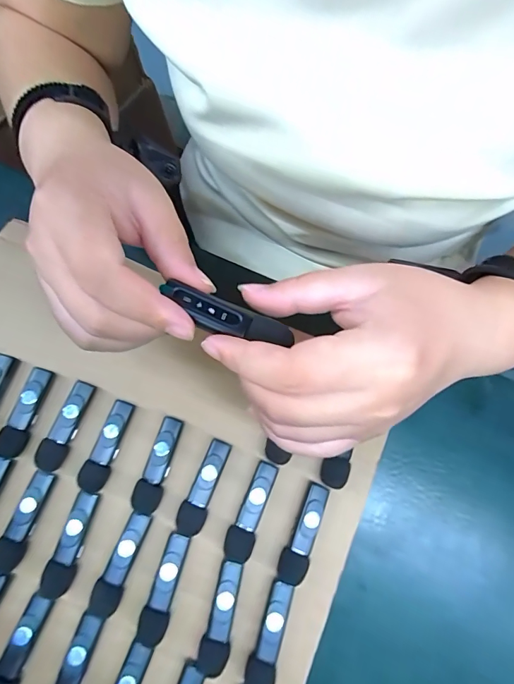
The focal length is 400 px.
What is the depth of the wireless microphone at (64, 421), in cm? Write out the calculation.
Edge pixels: (87, 383), (42, 471)
True size across the line of sight ≈ 7.1 cm
Apparent size = √((87 − 42)² + (471 − 383)²) = 99 px
Depth = focal length × true size ÷ apparent size = 400 × 7.1 ÷ 99 = 28.7 cm
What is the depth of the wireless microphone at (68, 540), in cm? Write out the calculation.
Edge pixels: (94, 494), (48, 598)
True size across the line of sight ≈ 7.7 cm
Apparent size = √((94 − 48)² + (598 − 494)²) = 114 px
Depth = focal length × true size ÷ apparent size = 400 × 7.7 ÷ 114 = 27.0 cm
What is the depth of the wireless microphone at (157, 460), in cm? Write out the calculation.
Edge pixels: (172, 418), (140, 514)
True size across the line of sight ≈ 7.2 cm
Apparent size = √((172 − 140)² + (514 − 418)²) = 101 px
Depth = focal length × true size ÷ apparent size = 400 × 7.2 ÷ 101 = 28.5 cm
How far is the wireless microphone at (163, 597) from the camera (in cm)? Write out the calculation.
Edge pixels: (182, 535), (145, 646)
True size across the line of sight ≈ 7.7 cm
Apparent size = √((182 − 145)² + (646 − 535)²) = 117 px
Depth = focal length × true size ÷ apparent size = 400 × 7.7 ÷ 117 = 26.3 cm
